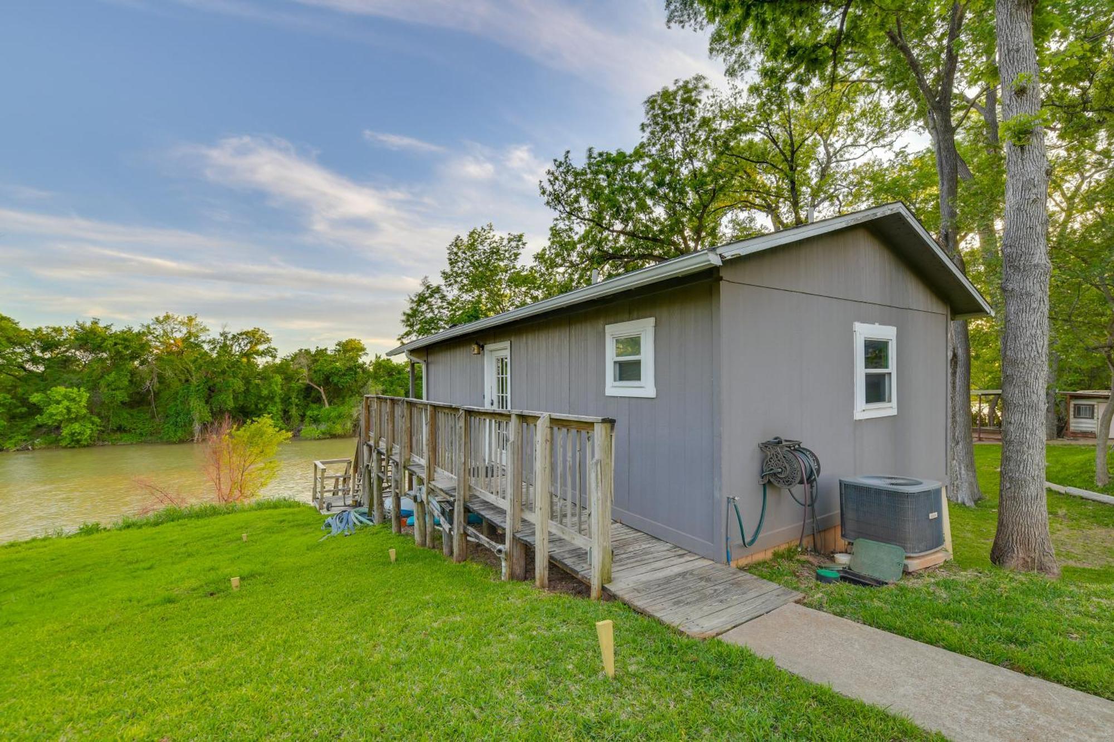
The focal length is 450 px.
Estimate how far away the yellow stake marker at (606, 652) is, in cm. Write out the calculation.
Edge pixels: (603, 620), (613, 677)
Physical size across the view ≈ 30.8 cm
Apparent size = sqrt((613 - 603)^2 + (677 - 620)^2) = 58 px
Depth = focal length * physical size / apparent size = 450 * 30.8 / 58 = 239.0 cm
